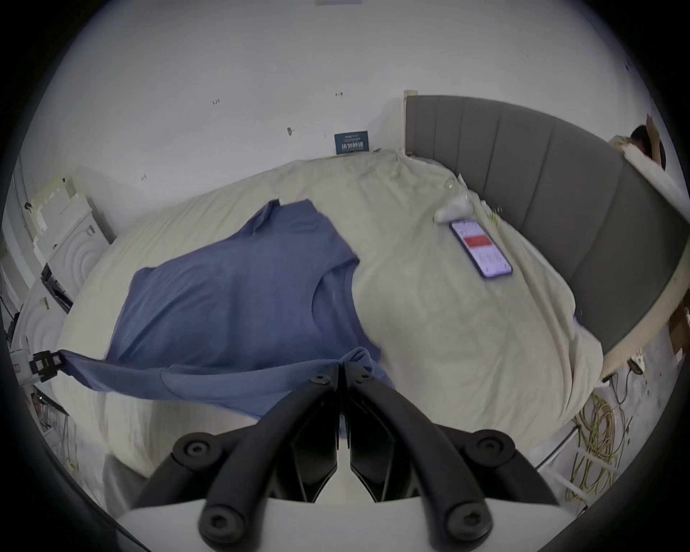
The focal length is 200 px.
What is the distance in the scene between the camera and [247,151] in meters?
0.864

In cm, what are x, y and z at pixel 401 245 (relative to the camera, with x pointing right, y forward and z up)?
(11.1, 38.7, 6.0)

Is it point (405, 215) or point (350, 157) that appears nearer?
point (405, 215)

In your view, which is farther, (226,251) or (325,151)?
(325,151)

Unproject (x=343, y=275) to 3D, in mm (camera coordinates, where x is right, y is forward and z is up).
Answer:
(-3, 349, 2)

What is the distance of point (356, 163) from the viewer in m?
0.765

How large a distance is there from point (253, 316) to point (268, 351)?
7.0 centimetres

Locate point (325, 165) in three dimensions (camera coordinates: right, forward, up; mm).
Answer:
(-85, 804, 483)

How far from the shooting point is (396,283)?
1.094 ft

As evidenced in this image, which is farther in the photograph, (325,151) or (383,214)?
(325,151)

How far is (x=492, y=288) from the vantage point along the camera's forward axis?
29.8cm

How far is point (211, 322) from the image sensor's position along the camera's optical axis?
0.309 m

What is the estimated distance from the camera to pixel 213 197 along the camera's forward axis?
0.769m

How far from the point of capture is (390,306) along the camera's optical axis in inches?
12.10

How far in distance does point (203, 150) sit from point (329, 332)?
1169mm

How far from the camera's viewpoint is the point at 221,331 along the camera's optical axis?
295 millimetres

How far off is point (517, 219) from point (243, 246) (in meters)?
0.636

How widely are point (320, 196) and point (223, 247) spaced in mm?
310

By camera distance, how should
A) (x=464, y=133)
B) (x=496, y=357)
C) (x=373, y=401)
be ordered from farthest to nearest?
1. (x=464, y=133)
2. (x=496, y=357)
3. (x=373, y=401)

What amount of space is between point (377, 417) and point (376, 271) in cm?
29.8

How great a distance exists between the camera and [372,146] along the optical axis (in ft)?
3.139

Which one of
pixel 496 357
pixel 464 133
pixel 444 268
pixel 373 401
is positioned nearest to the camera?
pixel 373 401

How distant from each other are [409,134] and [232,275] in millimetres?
939
